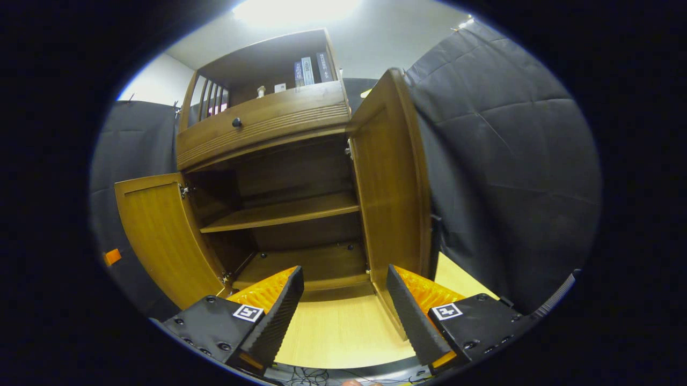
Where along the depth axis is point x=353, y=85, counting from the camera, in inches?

40.3 in

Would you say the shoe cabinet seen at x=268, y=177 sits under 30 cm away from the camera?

No

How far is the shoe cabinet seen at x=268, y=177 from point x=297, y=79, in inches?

19.7 in

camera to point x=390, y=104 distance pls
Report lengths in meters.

0.132 m

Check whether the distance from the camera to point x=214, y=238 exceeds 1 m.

No

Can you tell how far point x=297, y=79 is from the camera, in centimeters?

45.6 cm

